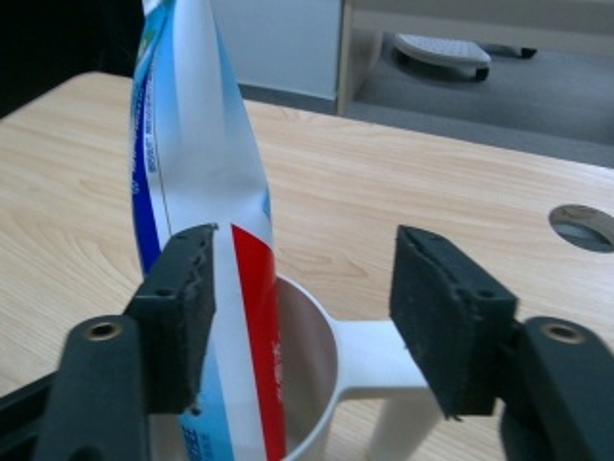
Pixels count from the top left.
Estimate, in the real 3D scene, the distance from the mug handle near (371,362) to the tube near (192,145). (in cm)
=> 8.2 cm.
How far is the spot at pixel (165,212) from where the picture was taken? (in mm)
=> 105 mm.
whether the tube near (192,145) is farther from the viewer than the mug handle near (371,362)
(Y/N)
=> N.
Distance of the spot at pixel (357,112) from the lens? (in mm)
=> 1643 mm.
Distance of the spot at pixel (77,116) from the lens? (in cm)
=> 42.8 cm.
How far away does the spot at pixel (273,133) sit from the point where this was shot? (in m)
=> 0.403 m.
